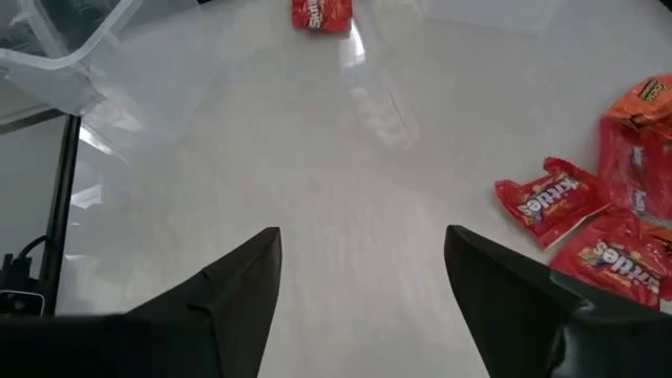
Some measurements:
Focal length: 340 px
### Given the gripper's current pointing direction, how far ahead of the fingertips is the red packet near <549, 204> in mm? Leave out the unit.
166

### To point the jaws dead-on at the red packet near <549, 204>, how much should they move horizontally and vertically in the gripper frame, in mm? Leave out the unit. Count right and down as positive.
170, 57

